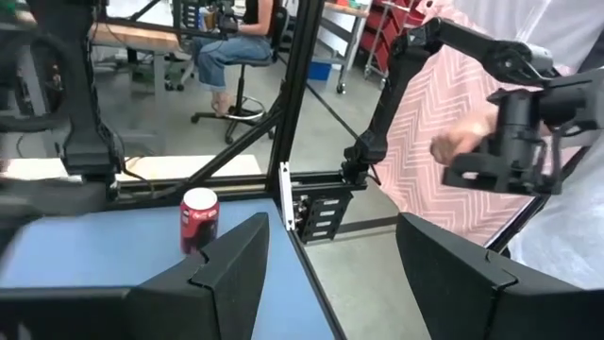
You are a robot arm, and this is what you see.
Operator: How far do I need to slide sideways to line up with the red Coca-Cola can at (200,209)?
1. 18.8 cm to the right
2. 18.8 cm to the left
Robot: 2
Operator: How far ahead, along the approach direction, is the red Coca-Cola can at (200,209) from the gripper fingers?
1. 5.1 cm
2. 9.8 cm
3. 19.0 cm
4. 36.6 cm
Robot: 4
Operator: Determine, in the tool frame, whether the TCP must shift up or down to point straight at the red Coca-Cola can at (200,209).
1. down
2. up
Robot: 1
